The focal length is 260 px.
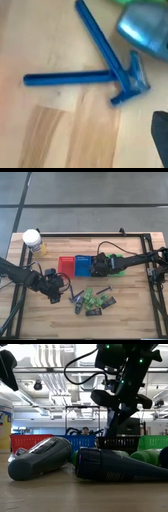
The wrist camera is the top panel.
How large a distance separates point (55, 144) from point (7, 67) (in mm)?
92

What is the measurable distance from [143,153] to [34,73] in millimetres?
131

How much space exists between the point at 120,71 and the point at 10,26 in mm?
123

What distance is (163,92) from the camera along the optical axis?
269 millimetres

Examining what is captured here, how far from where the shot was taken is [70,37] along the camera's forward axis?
0.270 m

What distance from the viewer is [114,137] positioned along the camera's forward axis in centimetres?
25.9

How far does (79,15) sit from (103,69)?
0.062 metres

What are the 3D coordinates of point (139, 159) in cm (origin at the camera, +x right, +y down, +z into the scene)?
(5.1, 7.1, 25.7)

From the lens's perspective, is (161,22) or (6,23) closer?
(161,22)

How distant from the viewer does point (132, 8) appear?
0.242 metres

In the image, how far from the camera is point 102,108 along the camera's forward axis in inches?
10.31

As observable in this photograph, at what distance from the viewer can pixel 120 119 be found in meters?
0.262

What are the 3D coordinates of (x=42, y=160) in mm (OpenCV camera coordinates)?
(-41, 73, 249)

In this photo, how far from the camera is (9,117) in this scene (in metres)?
0.253

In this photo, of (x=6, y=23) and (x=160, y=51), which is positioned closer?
(x=160, y=51)

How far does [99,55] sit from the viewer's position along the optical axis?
270 mm

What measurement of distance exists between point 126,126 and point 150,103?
33mm

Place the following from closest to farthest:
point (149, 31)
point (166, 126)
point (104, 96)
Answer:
point (166, 126) → point (149, 31) → point (104, 96)

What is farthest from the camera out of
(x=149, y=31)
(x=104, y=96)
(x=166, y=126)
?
(x=104, y=96)

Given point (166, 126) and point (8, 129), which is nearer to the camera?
point (166, 126)

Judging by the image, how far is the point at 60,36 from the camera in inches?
10.62

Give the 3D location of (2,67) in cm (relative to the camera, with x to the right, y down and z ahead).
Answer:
(-8.4, -1.7, 26.0)
